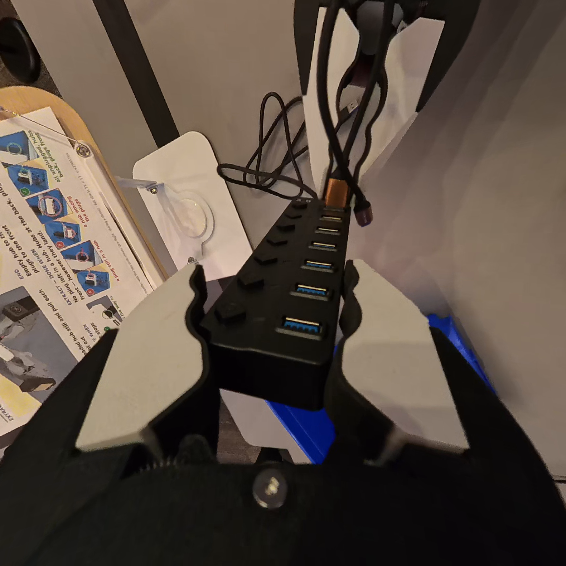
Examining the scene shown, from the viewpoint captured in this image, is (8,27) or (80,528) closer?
(80,528)

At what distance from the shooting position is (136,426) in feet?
0.197

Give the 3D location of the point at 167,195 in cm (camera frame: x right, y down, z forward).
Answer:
(-19.3, -14.2, 47.3)

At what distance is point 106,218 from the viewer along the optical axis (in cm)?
30.6

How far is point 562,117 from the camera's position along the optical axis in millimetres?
297

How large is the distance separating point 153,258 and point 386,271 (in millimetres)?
312

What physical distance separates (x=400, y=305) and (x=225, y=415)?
7.297 ft

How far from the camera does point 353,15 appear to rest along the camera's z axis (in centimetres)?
17.0

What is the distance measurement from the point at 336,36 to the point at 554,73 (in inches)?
10.38

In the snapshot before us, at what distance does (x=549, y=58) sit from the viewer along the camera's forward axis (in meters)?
0.283

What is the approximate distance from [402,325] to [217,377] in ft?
0.199

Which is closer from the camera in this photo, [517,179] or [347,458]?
[347,458]

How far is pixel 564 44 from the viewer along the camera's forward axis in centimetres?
27.7

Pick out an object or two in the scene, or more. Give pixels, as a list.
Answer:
- cable [342,100]

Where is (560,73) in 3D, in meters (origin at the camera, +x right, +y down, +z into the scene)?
(0.259, -0.194, 0.285)

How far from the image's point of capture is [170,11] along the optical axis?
365mm

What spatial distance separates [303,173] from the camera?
1.303ft

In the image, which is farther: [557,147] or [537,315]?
[537,315]
